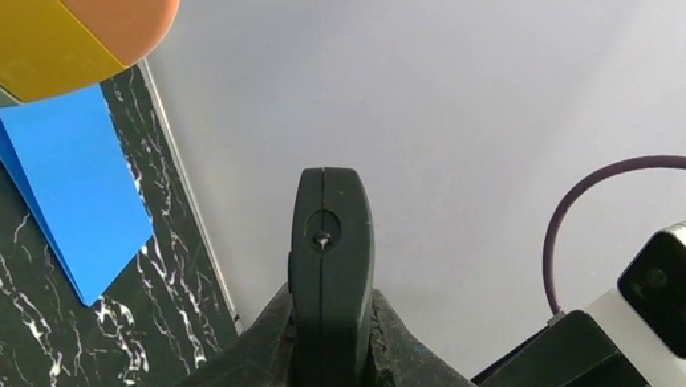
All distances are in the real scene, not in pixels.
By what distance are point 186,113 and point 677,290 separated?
725 millimetres

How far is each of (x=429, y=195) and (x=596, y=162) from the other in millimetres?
220

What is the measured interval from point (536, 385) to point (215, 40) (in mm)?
698

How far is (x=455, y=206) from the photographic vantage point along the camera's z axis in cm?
79.4

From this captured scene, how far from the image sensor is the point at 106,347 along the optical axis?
0.549 meters

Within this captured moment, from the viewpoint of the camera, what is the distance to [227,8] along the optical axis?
78.7cm

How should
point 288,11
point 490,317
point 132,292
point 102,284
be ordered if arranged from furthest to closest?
point 490,317, point 288,11, point 132,292, point 102,284

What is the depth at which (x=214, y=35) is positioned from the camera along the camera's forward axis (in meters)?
0.798

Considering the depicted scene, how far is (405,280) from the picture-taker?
2.740 ft

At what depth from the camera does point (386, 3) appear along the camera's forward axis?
746 millimetres

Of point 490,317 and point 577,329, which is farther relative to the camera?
point 490,317

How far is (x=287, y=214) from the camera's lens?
0.846 meters

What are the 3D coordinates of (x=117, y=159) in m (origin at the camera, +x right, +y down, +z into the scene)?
(-0.246, -0.036, 0.628)

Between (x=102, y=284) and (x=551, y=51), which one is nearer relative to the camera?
(x=102, y=284)

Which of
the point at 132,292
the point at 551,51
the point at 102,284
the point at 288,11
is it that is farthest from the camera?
the point at 288,11

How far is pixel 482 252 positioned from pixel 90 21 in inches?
23.86

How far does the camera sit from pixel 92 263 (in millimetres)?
553

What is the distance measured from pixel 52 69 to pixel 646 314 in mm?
360

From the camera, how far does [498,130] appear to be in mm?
757

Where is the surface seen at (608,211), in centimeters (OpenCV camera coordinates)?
(35.1, 2.4, 75.6)

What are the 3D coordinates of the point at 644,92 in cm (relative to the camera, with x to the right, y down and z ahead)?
(37.2, -12.5, 71.0)

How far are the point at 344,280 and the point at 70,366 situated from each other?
48.8 centimetres

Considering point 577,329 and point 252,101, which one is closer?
point 577,329
